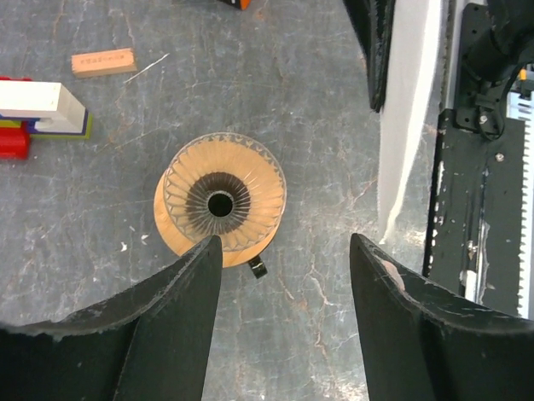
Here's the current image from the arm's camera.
**Question:** Is the white block near (26, 98) leftwards compared to the claw? (yes/no)
**Answer:** Yes

**Question:** Is the filter near (221, 185) leftwards compared to the claw? (yes/no)
**Answer:** Yes

**Question:** Is the small wooden block near (93, 64) leftwards compared to the claw? (yes/no)
**Answer:** Yes

